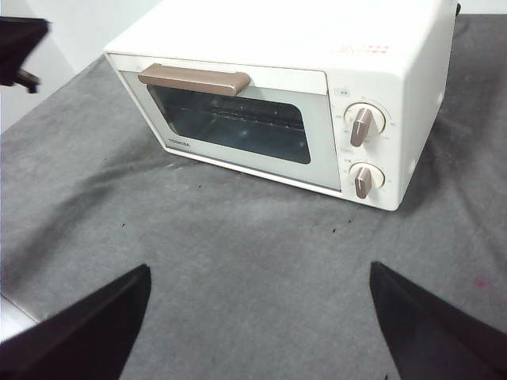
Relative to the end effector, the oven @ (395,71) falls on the right.
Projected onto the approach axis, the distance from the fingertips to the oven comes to 18.2 centimetres.
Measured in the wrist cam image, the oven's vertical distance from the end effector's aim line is 5.7 centimetres up.
